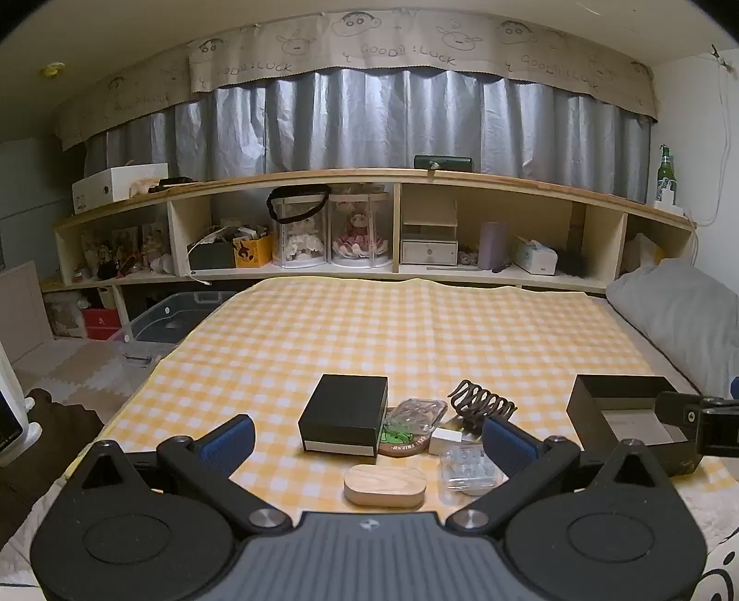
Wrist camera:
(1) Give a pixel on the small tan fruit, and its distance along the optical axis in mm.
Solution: I don't see any small tan fruit in this image.
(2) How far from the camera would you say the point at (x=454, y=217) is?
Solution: Depth: 957 mm.
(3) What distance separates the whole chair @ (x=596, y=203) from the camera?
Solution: I can't spot any whole chair.
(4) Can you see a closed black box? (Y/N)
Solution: Y.
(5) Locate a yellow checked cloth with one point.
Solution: (x=370, y=333)
